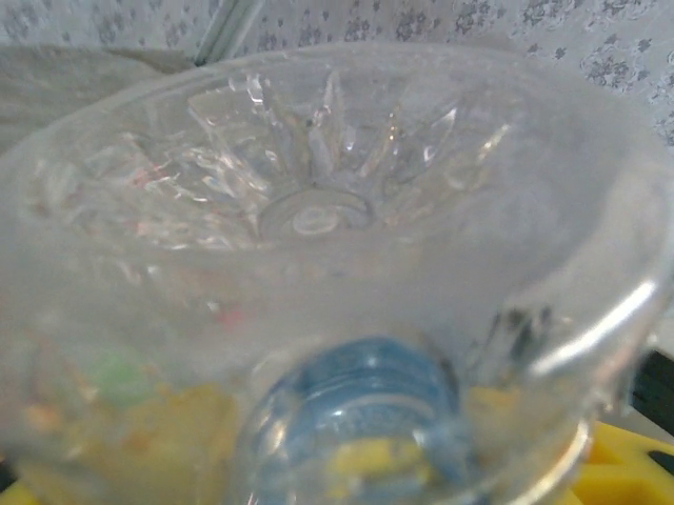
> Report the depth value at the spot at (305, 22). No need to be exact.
66 centimeters
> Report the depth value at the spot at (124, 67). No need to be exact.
60 centimeters
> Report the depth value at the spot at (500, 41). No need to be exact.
54 centimeters
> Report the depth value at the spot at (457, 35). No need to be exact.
56 centimeters
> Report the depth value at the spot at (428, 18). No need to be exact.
57 centimeters
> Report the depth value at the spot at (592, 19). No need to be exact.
49 centimeters
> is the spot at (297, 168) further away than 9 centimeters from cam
Yes
